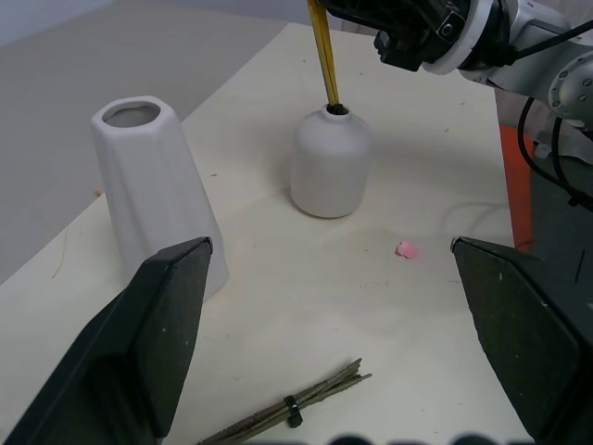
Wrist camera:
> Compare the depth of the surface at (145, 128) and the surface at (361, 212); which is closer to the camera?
From the camera's viewpoint, the closer of the surface at (145, 128) and the surface at (361, 212) is the surface at (145, 128).
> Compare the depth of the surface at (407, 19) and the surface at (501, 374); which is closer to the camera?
From the camera's viewpoint, the closer of the surface at (407, 19) and the surface at (501, 374) is the surface at (501, 374).
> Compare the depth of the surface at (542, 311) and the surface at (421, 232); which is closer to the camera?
From the camera's viewpoint, the closer of the surface at (542, 311) and the surface at (421, 232) is the surface at (542, 311).
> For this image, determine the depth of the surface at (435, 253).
Seen from the camera, the surface at (435, 253) lies at a depth of 12.4 inches.
